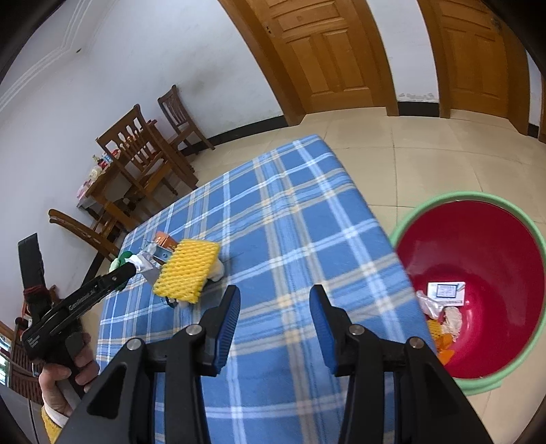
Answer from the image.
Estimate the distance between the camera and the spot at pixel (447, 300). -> Looks like 29.5 cm.
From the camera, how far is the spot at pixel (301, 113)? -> Around 169.7 cm.
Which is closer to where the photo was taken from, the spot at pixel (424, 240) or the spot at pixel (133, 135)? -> That would be the spot at pixel (424, 240).
